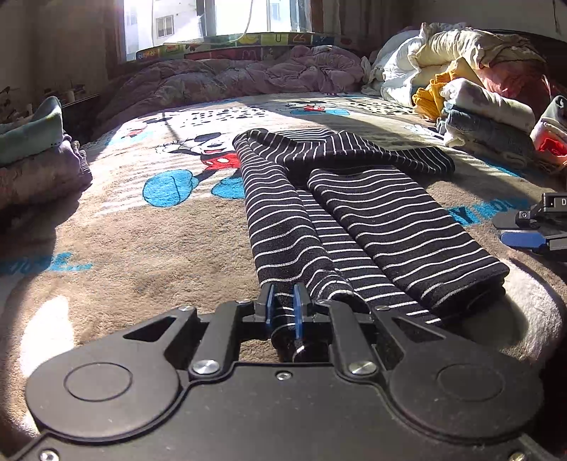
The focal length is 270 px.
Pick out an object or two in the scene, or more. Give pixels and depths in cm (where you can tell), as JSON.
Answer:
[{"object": "cartoon-print blanket", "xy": [160, 227]}, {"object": "purple quilt", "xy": [230, 78], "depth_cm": 134.6}]

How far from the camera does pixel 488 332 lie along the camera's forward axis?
5.56 inches

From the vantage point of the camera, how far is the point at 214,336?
0.242ft

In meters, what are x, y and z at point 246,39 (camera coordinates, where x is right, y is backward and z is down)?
(-0.262, -1.459, -1.284)

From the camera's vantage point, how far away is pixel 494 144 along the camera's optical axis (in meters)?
0.425

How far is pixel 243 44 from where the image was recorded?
1.472m

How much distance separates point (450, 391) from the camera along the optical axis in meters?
0.044

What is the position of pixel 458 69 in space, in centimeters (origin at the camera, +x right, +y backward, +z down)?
(50.5, -54.4, -46.3)

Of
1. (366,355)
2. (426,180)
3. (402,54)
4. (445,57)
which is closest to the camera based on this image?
(366,355)

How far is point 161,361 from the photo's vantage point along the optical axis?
5.7cm

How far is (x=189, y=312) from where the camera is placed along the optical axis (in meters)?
0.087

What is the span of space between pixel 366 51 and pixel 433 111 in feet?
4.473

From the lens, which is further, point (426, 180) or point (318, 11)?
point (318, 11)

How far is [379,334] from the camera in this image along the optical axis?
8.1 centimetres

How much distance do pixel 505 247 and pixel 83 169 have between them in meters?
0.627

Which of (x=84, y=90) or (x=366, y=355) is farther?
(x=84, y=90)

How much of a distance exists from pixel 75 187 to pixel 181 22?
1.869 metres

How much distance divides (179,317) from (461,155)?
610 mm
